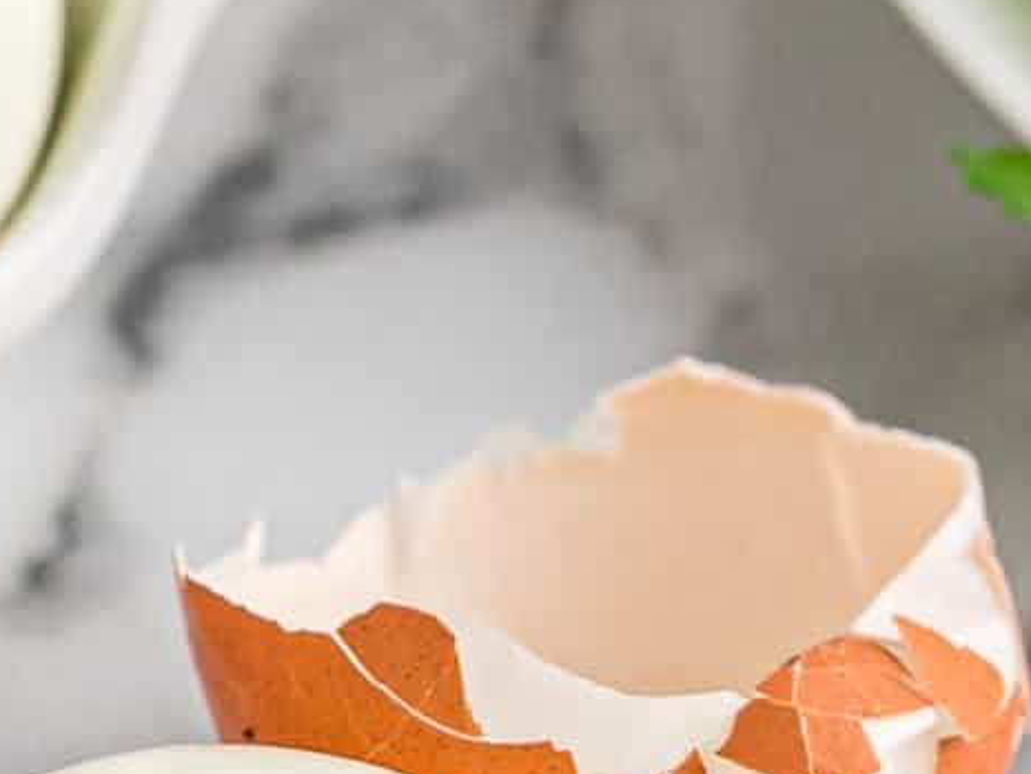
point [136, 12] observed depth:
413 mm.
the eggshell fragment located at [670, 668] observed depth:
389 mm.
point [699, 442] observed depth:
392 mm.
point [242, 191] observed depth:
446 mm.
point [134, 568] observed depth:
420 mm.
